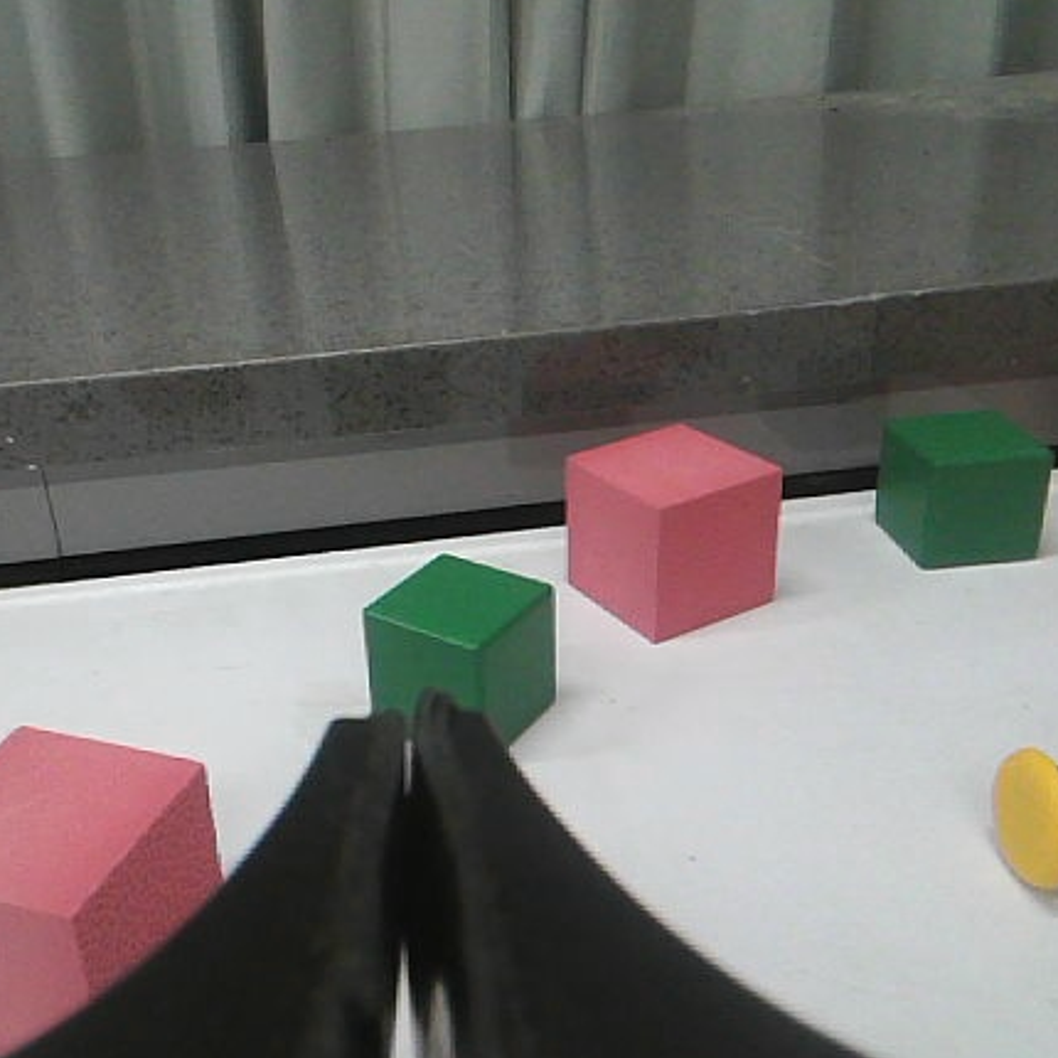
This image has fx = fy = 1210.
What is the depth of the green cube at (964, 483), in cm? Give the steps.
Actual size ≈ 6.5 cm
Edge pixels: (964, 412), (964, 564)
Apparent size = 564 − 412 = 152 px
Distance = focal length × actual size ÷ apparent size = 1210 × 6.5 ÷ 152 = 51.7 cm
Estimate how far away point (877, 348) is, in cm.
53.8
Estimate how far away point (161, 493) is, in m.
0.541
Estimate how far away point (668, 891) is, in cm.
35.4
